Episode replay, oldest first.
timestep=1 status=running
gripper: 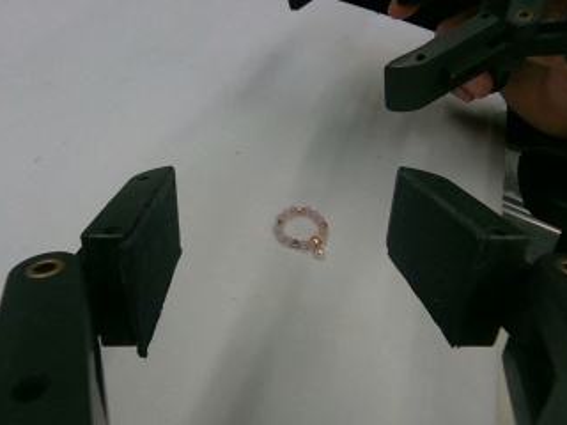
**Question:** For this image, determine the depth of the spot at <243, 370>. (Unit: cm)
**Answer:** 15.3 centimetres.

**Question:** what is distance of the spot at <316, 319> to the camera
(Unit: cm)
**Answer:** Approximately 17.2 centimetres.

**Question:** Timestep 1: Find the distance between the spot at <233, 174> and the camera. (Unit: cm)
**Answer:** Estimated at 21.8 centimetres.

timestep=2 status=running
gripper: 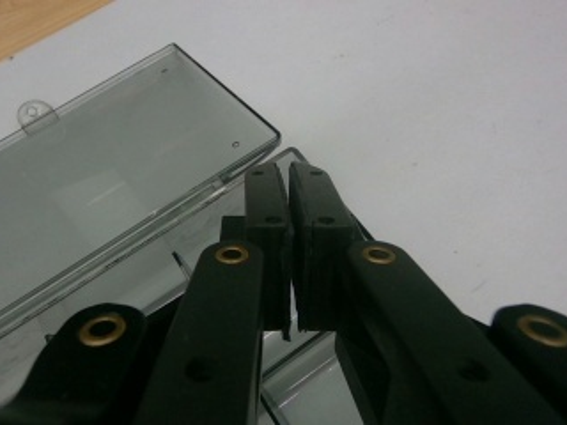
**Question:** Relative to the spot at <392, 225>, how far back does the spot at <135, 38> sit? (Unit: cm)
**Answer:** Estimated 5.7 centimetres.

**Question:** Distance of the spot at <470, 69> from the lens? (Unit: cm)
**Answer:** Approximately 22.0 centimetres.

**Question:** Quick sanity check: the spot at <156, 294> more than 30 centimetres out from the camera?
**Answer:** nope

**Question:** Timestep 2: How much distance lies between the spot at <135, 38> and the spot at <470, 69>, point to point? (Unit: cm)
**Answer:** It comes to 20.4 centimetres.

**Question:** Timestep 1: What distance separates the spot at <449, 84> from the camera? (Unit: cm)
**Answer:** Roughly 14.8 centimetres.

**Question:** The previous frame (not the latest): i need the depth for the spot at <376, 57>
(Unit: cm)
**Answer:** I'd estimate 32.3 centimetres.

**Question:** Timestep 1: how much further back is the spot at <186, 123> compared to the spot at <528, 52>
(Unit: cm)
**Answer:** It's 9.5 centimetres deeper.

